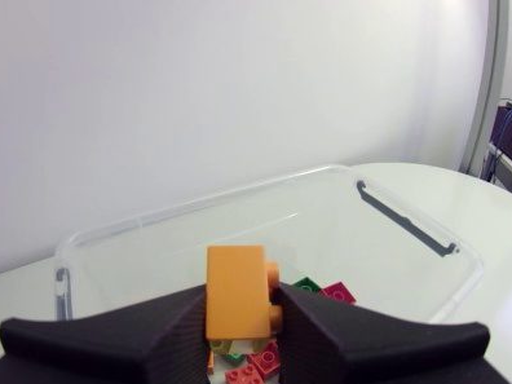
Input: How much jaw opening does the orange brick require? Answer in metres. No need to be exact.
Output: 0.02 m
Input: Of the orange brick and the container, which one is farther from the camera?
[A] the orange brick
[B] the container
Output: B
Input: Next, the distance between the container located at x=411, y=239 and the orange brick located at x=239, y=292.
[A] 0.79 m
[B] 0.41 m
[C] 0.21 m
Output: C
